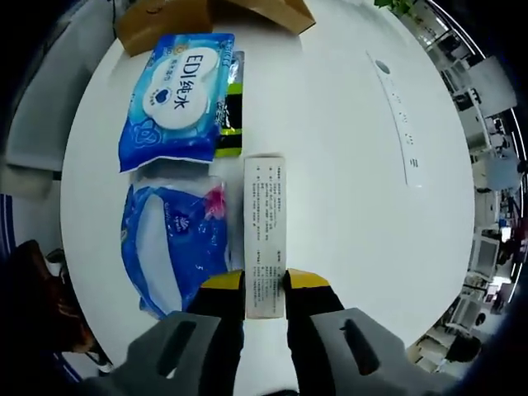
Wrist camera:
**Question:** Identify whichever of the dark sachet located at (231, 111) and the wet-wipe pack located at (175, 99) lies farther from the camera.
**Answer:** the dark sachet

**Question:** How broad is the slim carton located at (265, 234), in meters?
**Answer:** 0.026 m

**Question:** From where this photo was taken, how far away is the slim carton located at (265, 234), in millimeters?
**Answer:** 109 mm

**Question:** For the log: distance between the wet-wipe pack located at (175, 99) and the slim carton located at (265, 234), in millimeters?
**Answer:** 145 mm

